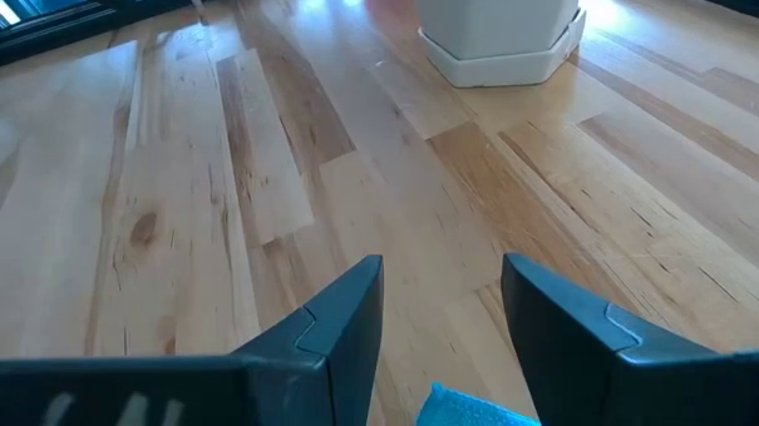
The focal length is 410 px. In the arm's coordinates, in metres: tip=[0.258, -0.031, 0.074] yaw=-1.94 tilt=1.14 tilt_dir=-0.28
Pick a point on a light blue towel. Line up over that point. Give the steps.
Light blue towel: at (453, 409)
Going straight down, the gripper lands at: (473, 386)
Offset right in the picture ≈ -0.008 m
Offset up in the picture ≈ -0.013 m
Picture right, in the arm's axes = (cos(yaw), sin(yaw)) = (cos(-1.94), sin(-1.94)) = (-0.361, -0.933)
Picture up, in the arm's axes = (-sin(yaw), cos(yaw)) = (0.933, -0.361)
Move = offset right × picture right + offset up × picture up = -0.008 × (-0.361, -0.933) + (-0.013) × (0.933, -0.361) = (-0.009, 0.012) m
Target = tip + move = (0.258, -0.031) + (-0.009, 0.012) = (0.249, -0.019) m
Length of the move = √((-0.009)² + 0.012²) = 0.015 m
Lined up already (within 0.02 m)? 0.015 < 0.02, so yes
